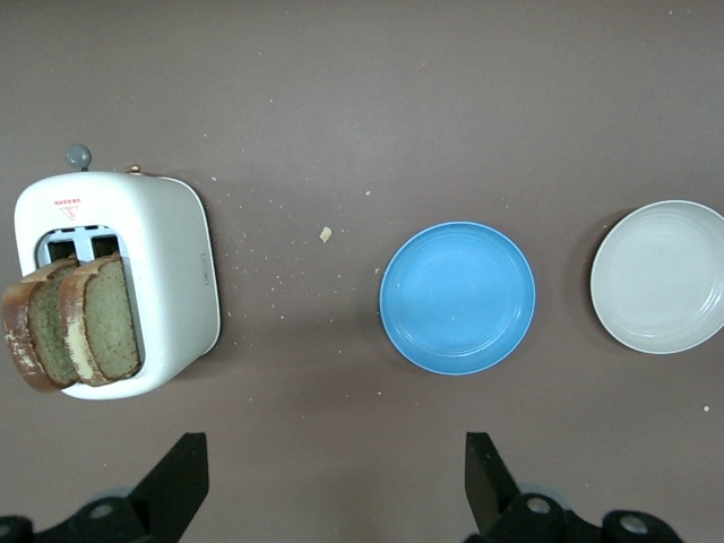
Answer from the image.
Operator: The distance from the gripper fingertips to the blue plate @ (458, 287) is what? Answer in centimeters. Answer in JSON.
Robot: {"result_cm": 43.0}
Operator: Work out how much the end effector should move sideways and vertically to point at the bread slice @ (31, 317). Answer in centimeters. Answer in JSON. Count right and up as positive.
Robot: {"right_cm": -25.9, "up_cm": 1.3}
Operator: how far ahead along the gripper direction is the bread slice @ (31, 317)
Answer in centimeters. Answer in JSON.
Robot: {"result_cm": 18.6}
